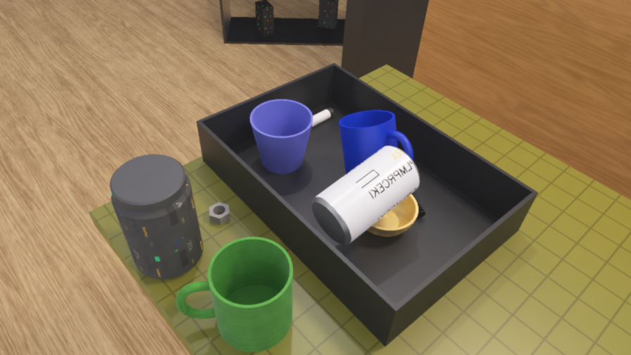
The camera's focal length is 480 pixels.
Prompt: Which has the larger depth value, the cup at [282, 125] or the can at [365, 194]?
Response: The cup, by depth.

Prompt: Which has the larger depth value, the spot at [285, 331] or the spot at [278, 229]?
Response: The spot at [278, 229], by depth.

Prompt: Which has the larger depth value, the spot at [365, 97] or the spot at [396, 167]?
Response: The spot at [365, 97], by depth.

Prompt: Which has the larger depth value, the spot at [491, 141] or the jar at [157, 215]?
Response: The spot at [491, 141], by depth.

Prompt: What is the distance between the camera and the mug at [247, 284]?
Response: It's 56.0 centimeters away.

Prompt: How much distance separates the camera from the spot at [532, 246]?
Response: Maybe 62.6 centimeters.

